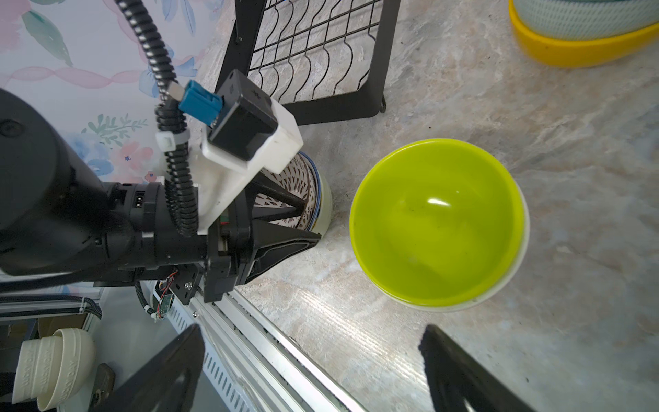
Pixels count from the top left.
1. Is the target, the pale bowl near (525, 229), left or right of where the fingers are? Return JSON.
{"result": "right"}
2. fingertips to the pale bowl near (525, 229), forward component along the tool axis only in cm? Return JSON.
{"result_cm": 5.3}
